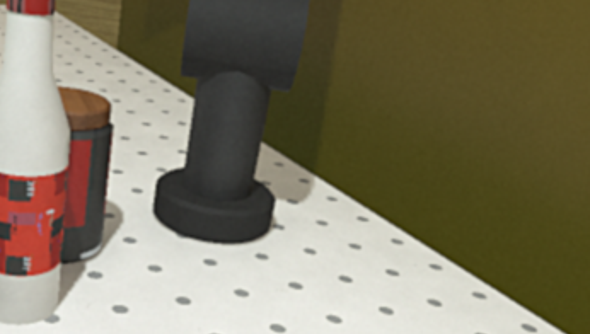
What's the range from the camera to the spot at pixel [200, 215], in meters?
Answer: Close to 0.672 m.
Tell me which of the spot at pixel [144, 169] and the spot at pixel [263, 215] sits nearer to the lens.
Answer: The spot at pixel [263, 215] is nearer the lens.
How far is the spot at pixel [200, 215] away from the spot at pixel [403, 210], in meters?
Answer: Approximately 0.466 m.
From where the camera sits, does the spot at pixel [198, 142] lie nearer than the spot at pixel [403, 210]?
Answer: yes
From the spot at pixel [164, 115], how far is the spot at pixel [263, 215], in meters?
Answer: approx 0.406 m
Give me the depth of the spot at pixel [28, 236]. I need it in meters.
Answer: Looks like 0.471 m.
